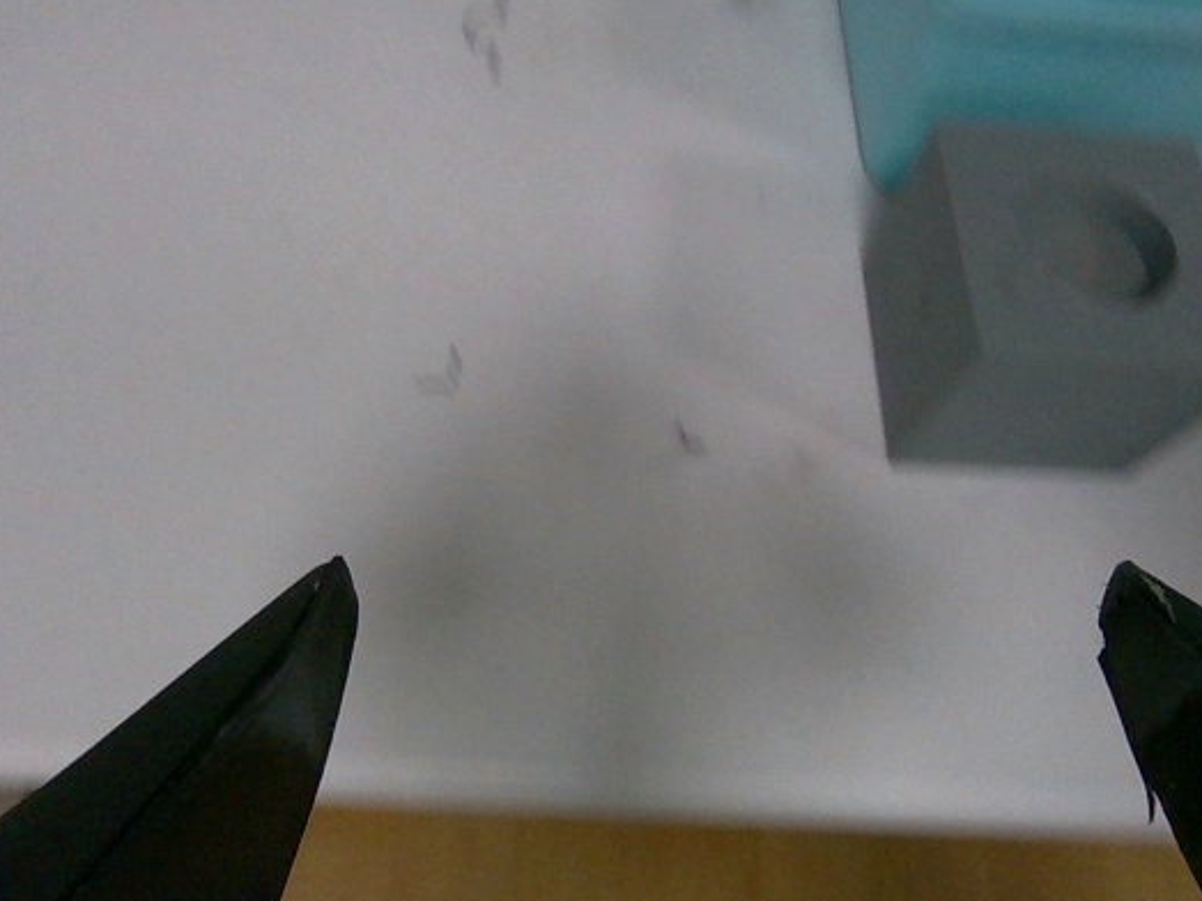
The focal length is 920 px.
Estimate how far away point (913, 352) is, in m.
0.306
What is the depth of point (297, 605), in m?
0.089
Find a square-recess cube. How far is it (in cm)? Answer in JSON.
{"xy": [1065, 313], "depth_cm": 26.5}
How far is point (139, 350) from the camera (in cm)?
32.4
